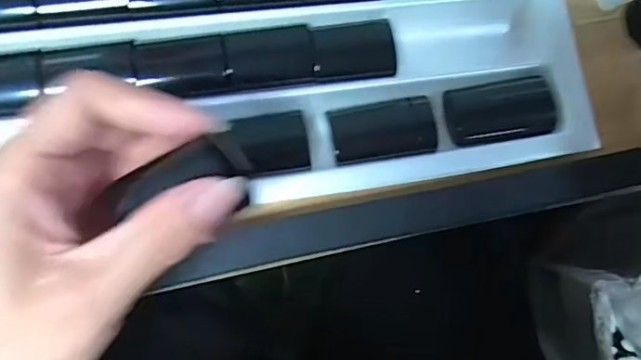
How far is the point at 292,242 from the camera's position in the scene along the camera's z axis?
0.919 ft

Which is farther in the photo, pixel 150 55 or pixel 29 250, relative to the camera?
pixel 150 55

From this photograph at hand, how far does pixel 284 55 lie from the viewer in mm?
286

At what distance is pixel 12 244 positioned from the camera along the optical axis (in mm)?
163

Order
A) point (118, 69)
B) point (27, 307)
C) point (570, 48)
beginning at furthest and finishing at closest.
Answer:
point (570, 48)
point (118, 69)
point (27, 307)

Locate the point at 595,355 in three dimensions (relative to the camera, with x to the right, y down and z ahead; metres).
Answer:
(0.188, 0.120, 0.356)

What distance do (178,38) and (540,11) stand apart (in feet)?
0.693

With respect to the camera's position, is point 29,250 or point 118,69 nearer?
point 29,250

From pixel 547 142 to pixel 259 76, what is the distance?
0.165 meters

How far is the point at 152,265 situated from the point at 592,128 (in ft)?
0.811

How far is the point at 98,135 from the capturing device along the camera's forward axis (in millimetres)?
185

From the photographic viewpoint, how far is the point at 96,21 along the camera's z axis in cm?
28.2

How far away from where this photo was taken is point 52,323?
0.163 meters

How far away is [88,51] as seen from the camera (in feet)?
0.902

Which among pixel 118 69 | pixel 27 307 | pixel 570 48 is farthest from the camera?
pixel 570 48

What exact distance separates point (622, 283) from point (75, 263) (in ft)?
1.136

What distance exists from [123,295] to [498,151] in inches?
8.43

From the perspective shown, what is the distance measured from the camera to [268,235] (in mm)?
273

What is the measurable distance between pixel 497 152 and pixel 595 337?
0.161 metres

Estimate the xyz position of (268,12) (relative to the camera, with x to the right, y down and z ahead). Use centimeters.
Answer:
(-2.9, -9.3, 28.9)

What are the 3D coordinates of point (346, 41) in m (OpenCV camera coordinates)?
(0.015, -0.078, 0.291)

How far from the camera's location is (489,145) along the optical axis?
29.7cm
